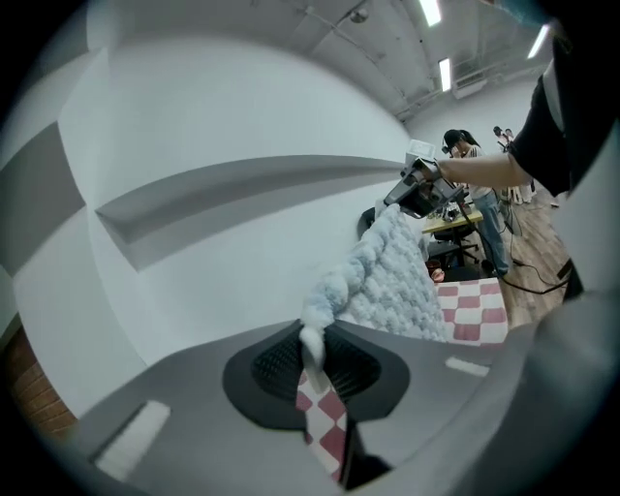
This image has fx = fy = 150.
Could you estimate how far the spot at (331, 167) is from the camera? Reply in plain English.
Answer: Measured from the camera, the spot at (331, 167) is 80.4 centimetres away.
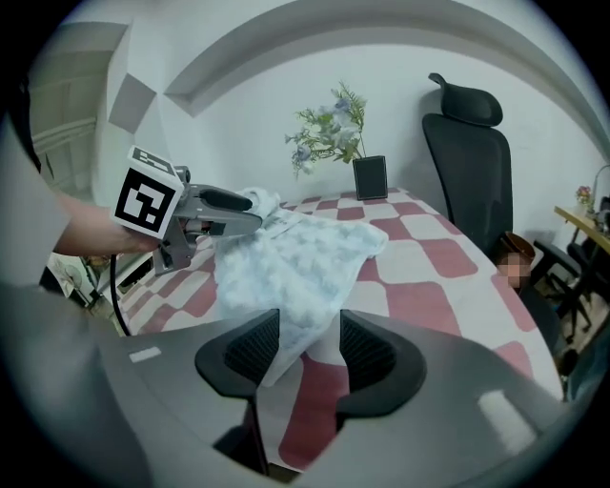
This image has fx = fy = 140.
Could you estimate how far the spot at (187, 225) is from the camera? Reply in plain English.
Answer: Measured from the camera, the spot at (187, 225) is 14.6 centimetres away.
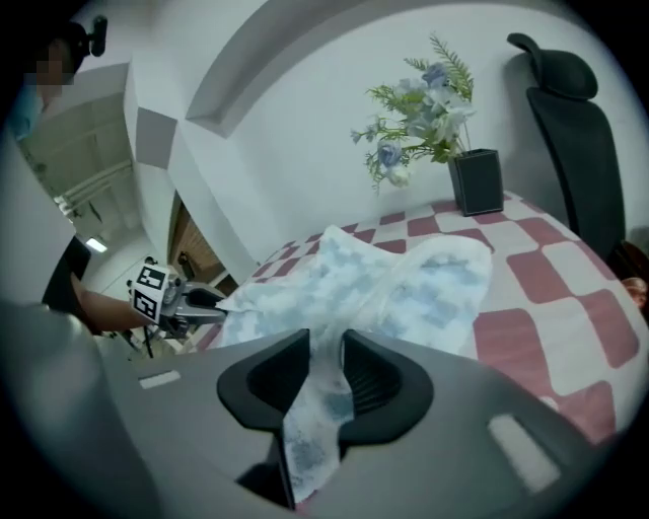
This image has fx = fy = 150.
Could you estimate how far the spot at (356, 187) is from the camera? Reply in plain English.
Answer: Measured from the camera, the spot at (356, 187) is 47.2 centimetres away.
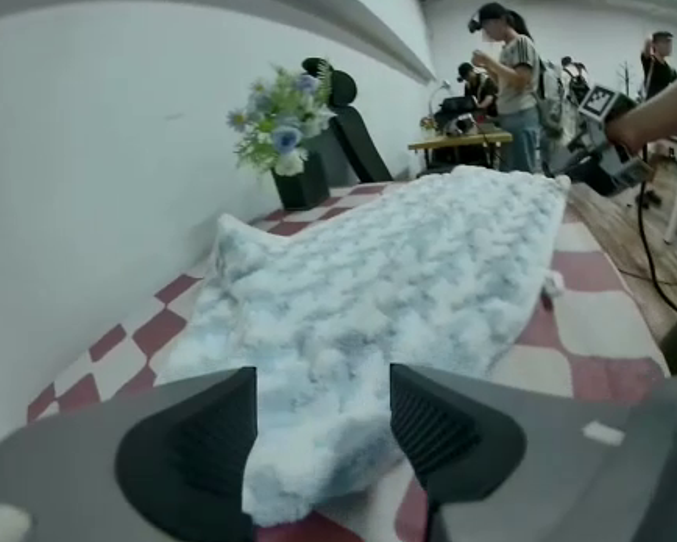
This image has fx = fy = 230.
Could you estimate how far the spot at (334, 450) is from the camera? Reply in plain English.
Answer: Measured from the camera, the spot at (334, 450) is 12.5 centimetres away.
